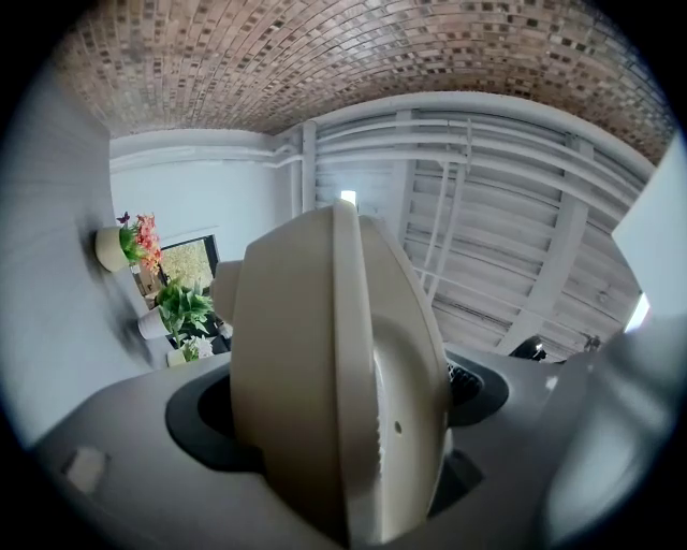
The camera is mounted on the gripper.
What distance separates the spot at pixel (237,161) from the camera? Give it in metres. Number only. 1.57
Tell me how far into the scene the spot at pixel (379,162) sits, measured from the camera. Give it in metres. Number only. 1.84
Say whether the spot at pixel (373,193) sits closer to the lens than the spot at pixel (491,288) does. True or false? False.
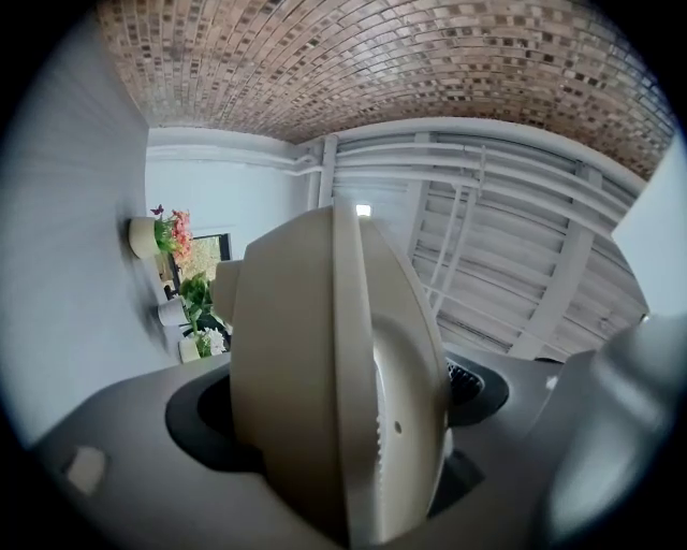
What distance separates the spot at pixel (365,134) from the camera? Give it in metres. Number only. 1.64
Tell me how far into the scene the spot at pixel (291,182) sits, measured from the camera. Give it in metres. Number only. 2.34
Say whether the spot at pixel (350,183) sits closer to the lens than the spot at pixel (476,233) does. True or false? False.
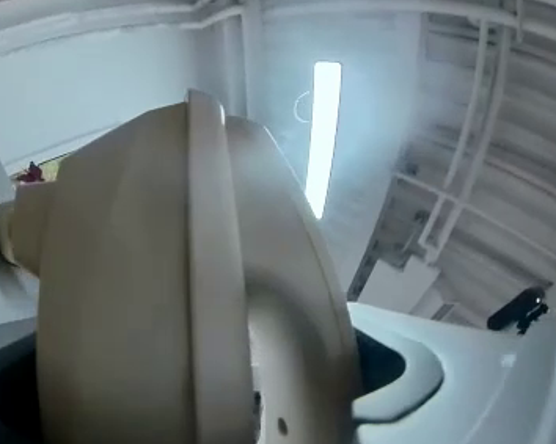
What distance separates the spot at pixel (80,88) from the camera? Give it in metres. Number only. 1.29
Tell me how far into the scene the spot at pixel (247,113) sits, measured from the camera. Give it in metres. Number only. 2.21
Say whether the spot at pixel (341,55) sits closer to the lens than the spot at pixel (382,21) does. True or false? False.
